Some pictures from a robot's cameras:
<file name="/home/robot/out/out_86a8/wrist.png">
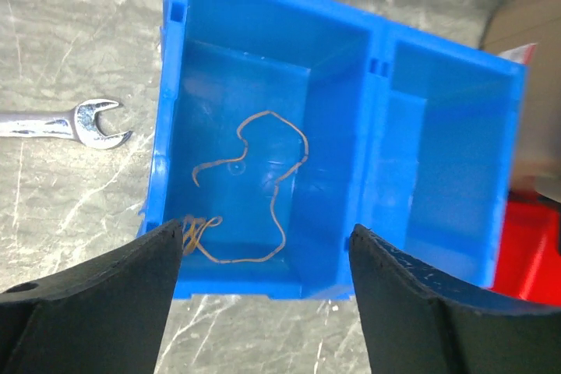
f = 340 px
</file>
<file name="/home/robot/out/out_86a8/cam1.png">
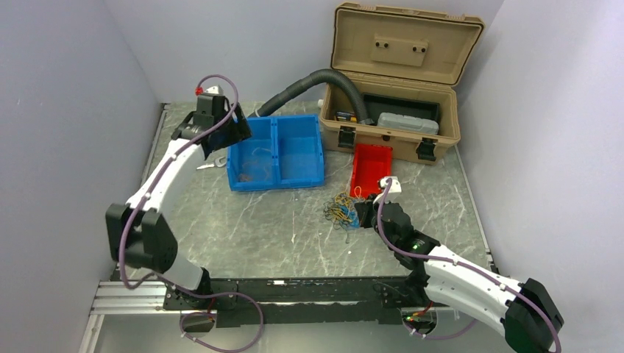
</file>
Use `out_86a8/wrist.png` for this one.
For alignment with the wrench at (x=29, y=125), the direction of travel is left.
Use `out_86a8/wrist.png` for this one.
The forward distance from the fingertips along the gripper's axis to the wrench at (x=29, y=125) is 129 millimeters.
